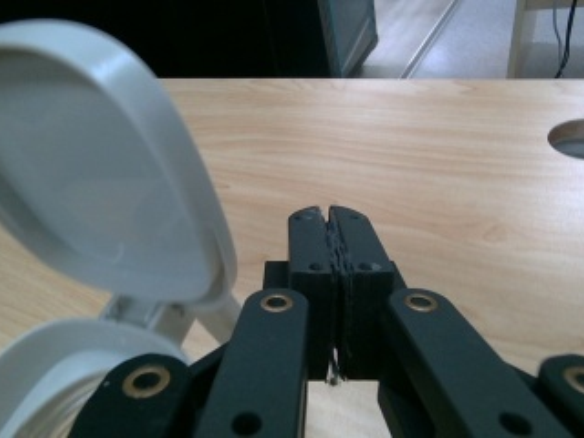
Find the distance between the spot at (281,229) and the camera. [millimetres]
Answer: About 280 mm.
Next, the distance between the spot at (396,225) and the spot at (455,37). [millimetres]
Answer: The distance is about 1995 mm.
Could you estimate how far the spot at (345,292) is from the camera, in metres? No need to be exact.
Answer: The depth is 0.08 m.
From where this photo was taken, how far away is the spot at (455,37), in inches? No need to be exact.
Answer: 75 in or so.
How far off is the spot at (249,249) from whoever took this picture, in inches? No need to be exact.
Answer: 11 in from the camera.
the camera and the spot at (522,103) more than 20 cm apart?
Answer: Yep
